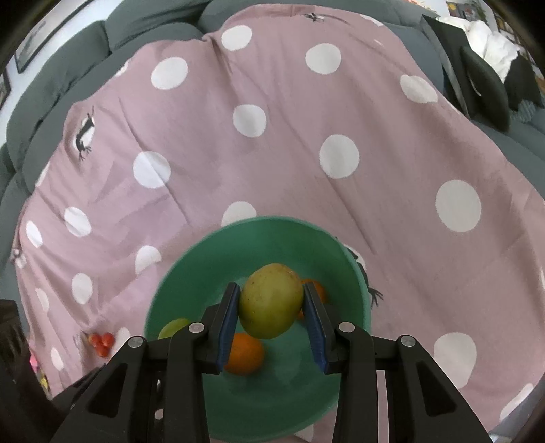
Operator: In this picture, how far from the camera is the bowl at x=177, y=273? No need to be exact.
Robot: Its depth is about 8in.
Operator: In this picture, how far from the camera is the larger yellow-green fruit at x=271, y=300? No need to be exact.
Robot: Its depth is about 4in.
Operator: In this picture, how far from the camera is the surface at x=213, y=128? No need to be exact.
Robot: Its depth is about 12in.
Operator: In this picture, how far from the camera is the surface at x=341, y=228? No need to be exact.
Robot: Its depth is about 11in.
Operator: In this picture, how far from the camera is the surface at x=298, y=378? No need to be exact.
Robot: Its depth is about 6in.
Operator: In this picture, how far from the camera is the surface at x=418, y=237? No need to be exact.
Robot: Its depth is about 8in.
